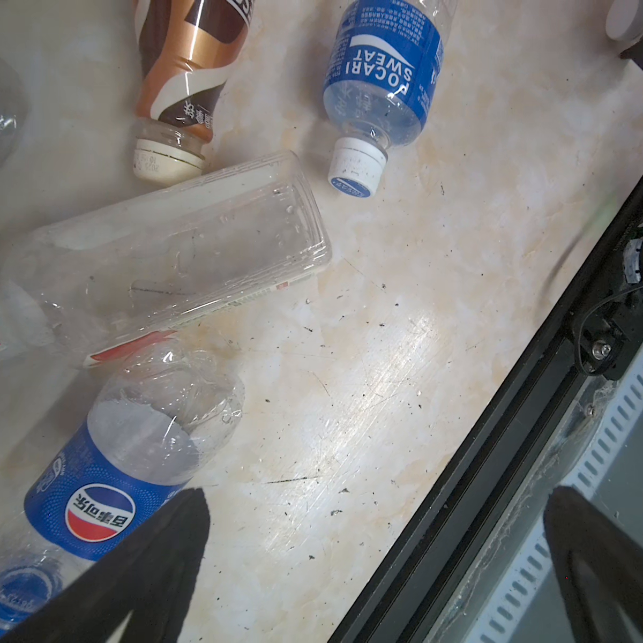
**If things can only be pushed rightward in the camera's view, which of the Pocari Sweat bottle at (382, 73) or the Pepsi bottle at (109, 489) should be pushed to widen the gap between them?
1) the Pocari Sweat bottle 2) the Pepsi bottle**
1

**Which side of the gripper, left or right, faces toward the brown bottle at (187, 73) in the camera image?
1) left 2) right**
1

**Suppose a fan blew on the Pepsi bottle at (109, 489) from the side that faces away from the centre of the picture. Which way would it get pushed, left or right?
1) right 2) left**
1

**To push the Pocari Sweat bottle at (382, 73) closer to the brown bottle at (187, 73), which way in the camera image should the gripper shove it, right or left?
1) right 2) left**
2

**Scanning the photo bottom row first and moving up, which gets encountered later, the Pocari Sweat bottle at (382, 73) or the Pepsi bottle at (109, 489)?
1) the Pepsi bottle 2) the Pocari Sweat bottle**
2

